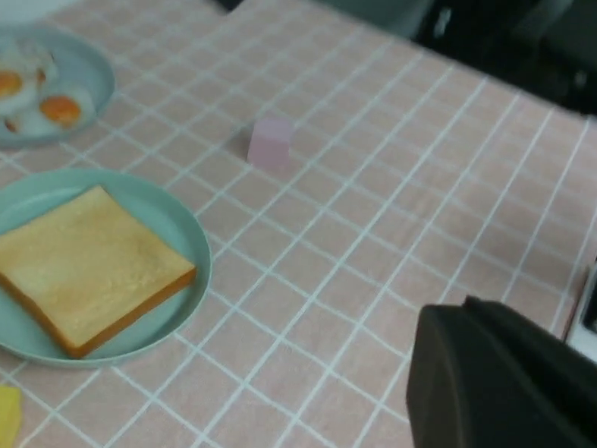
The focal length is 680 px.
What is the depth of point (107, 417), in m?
0.449
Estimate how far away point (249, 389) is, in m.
0.490
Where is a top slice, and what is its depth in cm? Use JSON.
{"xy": [86, 266], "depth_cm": 49.7}
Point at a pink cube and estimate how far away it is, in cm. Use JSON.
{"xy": [268, 156], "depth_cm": 67.7}
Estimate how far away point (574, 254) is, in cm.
65.4
